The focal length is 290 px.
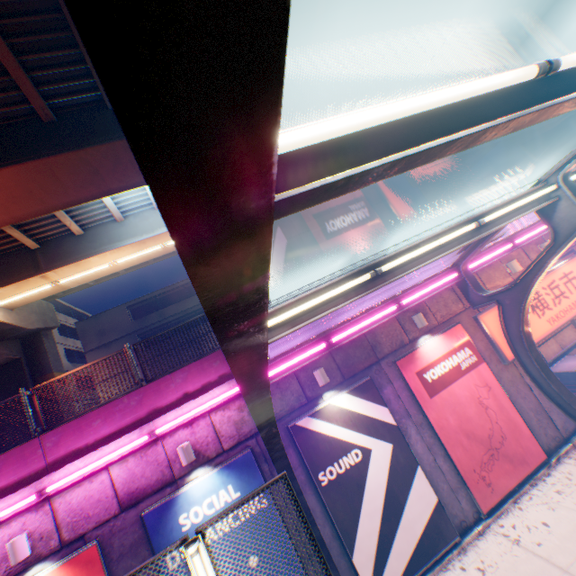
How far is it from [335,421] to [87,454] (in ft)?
19.2

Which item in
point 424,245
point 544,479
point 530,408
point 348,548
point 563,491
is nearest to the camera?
point 424,245

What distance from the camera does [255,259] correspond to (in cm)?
99

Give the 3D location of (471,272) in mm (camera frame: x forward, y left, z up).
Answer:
(8773, -5579, 480)

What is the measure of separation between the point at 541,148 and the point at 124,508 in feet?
130

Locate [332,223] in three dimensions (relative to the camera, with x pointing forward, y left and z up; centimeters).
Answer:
(3428, -530, 766)

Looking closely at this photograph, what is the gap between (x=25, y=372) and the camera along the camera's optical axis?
1464cm

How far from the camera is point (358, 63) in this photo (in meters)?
11.4

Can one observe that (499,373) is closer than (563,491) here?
No

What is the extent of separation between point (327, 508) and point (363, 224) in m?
32.9

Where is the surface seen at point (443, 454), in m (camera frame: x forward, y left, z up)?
(7.90, -4.26, -4.58)

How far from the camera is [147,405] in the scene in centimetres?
713

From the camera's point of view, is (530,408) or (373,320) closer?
(373,320)

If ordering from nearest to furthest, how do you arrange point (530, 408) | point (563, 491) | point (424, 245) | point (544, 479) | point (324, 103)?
1. point (424, 245)
2. point (563, 491)
3. point (544, 479)
4. point (530, 408)
5. point (324, 103)

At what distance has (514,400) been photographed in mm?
8727

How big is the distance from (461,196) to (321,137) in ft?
87.9

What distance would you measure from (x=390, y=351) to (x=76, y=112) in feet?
38.5

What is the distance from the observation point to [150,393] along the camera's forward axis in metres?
7.22

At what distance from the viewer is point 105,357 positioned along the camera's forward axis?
25.8 ft

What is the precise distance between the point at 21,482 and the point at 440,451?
10.1 metres

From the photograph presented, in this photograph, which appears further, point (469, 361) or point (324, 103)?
point (324, 103)

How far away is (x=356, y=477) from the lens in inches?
285

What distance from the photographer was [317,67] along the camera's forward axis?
35.7 feet
